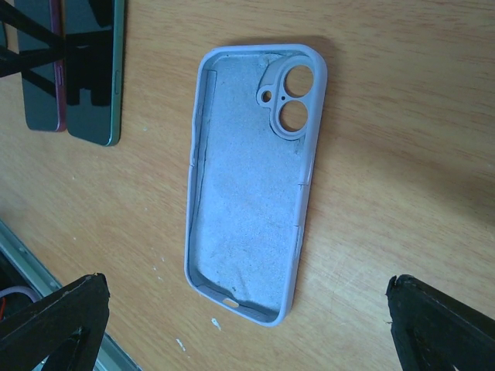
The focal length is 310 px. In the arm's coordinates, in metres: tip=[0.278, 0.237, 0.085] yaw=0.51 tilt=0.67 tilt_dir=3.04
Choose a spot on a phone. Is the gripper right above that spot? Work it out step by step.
Phone: at (95, 22)
Where the gripper would land: (326, 237)
Offset right in the picture ≈ -0.176 m
Offset up in the picture ≈ 0.143 m
Picture right, in the arm's axes = (cos(yaw), sin(yaw)) = (cos(0.51), sin(0.51)) = (0.873, 0.488)
Picture up, in the arm's axes = (-sin(yaw), cos(yaw)) = (-0.488, 0.873)
Move = offset right * picture right + offset up * picture up = -0.176 * (0.873, 0.488) + 0.143 * (-0.488, 0.873) = (-0.223, 0.039) m
New position = tip + move = (0.278, 0.237) + (-0.223, 0.039) = (0.055, 0.276) m
Length of the move = sqrt((-0.223)^2 + 0.039^2) = 0.226 m
Lined up (within 0.02 m)? 0.226 >= 0.02, so no
